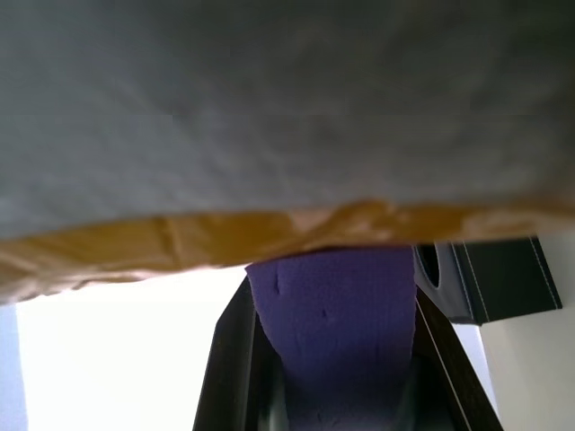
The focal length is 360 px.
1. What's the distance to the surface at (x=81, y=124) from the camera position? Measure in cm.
around 3.9 cm
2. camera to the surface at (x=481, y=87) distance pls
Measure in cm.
around 3.6 cm
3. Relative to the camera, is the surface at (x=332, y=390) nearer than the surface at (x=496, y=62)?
nope
